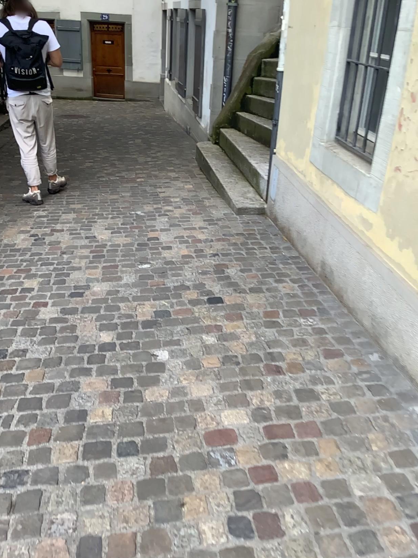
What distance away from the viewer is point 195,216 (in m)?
4.57

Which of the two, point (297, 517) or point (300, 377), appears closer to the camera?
point (297, 517)

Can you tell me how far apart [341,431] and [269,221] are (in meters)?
2.53

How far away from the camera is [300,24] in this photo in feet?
11.7

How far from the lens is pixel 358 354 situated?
253cm

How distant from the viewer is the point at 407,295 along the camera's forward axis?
2.28 metres

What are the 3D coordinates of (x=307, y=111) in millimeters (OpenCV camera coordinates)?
(679, -1150, 3687)

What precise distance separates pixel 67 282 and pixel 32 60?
2.20 metres

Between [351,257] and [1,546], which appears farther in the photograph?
[351,257]

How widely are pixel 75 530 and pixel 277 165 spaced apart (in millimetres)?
2924

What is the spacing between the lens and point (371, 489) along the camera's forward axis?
5.84 feet

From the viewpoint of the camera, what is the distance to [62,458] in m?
1.92

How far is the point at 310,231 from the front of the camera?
11.5 ft

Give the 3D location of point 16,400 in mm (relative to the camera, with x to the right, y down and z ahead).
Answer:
(-786, 495, 2227)

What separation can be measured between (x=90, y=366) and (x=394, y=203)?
5.05ft

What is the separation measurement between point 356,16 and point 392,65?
82 centimetres

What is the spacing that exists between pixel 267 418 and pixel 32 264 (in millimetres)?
2088

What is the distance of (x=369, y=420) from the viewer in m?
2.10

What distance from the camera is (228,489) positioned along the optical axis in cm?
179

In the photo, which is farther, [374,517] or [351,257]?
[351,257]

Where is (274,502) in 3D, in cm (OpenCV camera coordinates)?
(21, 70, 173)

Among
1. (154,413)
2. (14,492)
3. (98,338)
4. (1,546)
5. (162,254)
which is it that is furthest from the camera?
(162,254)

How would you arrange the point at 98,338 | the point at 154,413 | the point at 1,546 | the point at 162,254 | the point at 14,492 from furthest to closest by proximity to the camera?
1. the point at 162,254
2. the point at 98,338
3. the point at 154,413
4. the point at 14,492
5. the point at 1,546
